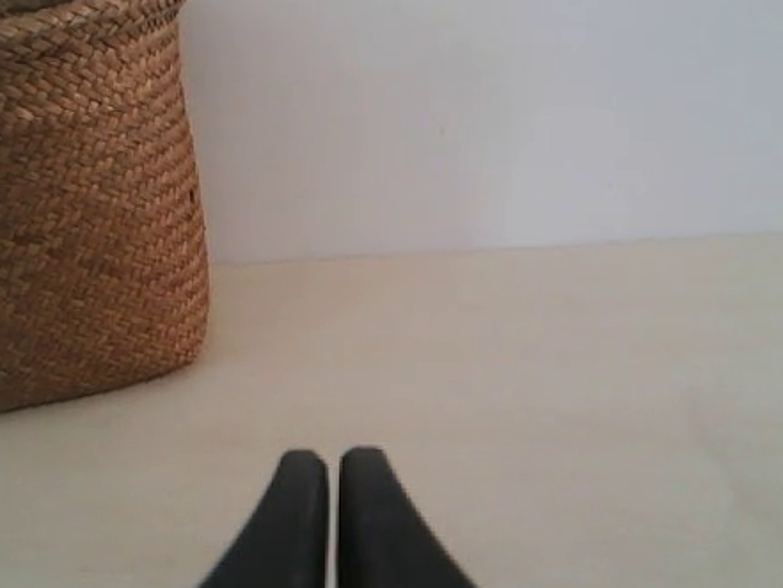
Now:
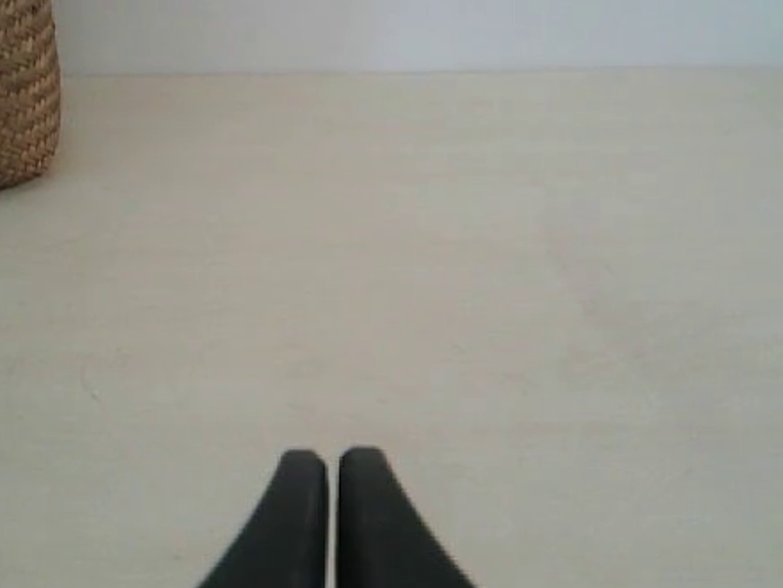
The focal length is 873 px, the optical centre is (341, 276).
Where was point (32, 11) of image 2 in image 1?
[187, 219]
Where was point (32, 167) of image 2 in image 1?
[183, 357]
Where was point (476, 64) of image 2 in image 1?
[599, 238]
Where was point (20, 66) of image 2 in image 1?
[176, 267]
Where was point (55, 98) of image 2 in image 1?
[205, 292]
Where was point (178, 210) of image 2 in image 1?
[315, 394]
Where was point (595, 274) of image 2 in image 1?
[741, 455]
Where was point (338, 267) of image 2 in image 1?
[471, 450]
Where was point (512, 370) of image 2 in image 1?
[659, 561]
